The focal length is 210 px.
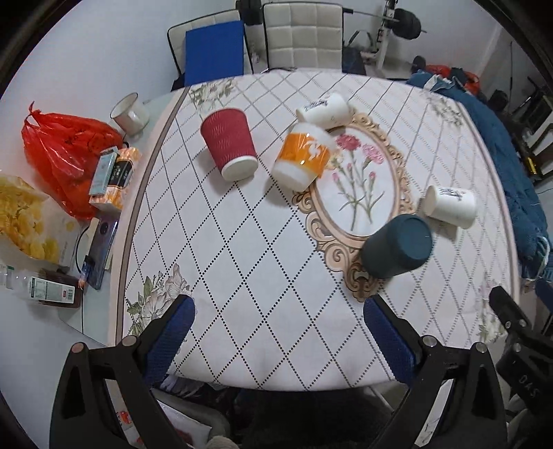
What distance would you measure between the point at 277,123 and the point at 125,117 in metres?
0.383

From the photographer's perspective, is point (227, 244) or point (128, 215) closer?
point (227, 244)

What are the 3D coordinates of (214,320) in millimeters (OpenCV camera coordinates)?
(-95, 128, 290)

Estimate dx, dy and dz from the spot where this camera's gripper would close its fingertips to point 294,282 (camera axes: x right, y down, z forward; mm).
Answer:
(25, 34, 168)

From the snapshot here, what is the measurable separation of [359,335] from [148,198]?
44.6 centimetres

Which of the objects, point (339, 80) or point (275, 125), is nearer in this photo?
point (275, 125)

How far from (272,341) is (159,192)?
13.30 inches

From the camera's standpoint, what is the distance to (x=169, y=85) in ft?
2.640

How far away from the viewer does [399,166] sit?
0.339 meters

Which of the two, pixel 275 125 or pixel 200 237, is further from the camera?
pixel 275 125

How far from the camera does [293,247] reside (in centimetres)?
31.4

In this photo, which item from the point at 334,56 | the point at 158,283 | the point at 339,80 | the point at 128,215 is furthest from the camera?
the point at 334,56

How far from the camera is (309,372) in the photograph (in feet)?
0.839

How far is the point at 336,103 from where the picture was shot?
314mm

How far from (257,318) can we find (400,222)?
0.742ft

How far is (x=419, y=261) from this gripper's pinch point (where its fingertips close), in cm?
16.6

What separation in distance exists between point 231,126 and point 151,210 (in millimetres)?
216

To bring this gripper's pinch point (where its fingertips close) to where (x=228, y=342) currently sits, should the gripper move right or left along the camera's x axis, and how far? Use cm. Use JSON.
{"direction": "left", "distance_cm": 7.2}

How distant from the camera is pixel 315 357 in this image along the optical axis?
26.2 centimetres

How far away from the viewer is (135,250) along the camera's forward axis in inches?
13.18

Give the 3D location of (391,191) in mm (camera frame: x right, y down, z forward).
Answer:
(197, -75, 326)

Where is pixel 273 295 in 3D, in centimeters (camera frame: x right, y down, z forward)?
(-0.6, 8.7, 29.5)

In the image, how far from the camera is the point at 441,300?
0.264m

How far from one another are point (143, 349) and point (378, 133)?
0.473 m

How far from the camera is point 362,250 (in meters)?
0.296

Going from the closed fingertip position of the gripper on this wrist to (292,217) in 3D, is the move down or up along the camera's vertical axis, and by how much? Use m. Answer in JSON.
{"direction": "up", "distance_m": 0.061}

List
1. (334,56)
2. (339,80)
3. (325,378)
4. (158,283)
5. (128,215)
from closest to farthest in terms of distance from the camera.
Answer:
(325,378), (158,283), (128,215), (339,80), (334,56)
